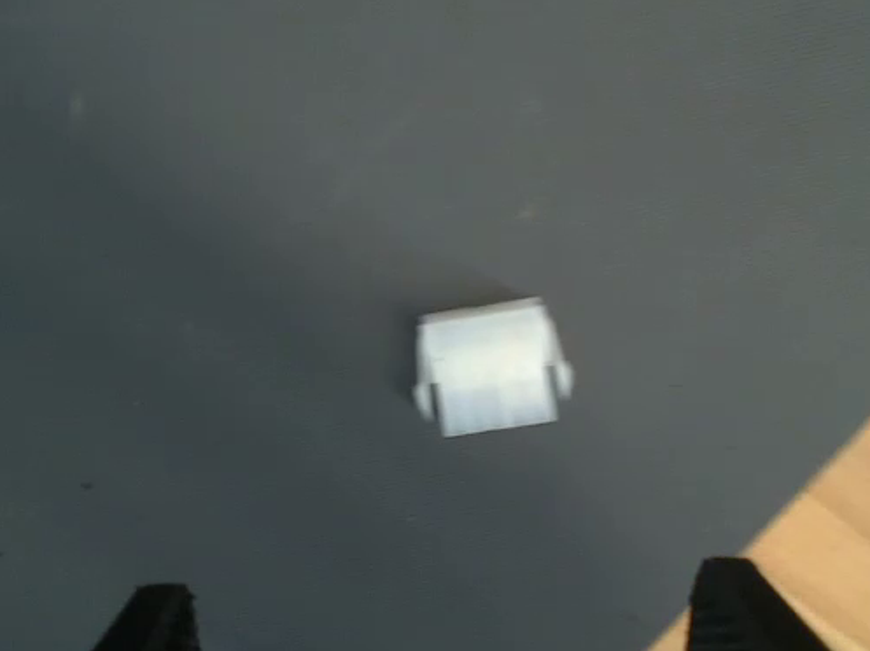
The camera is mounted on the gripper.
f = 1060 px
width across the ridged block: 3 centimetres.
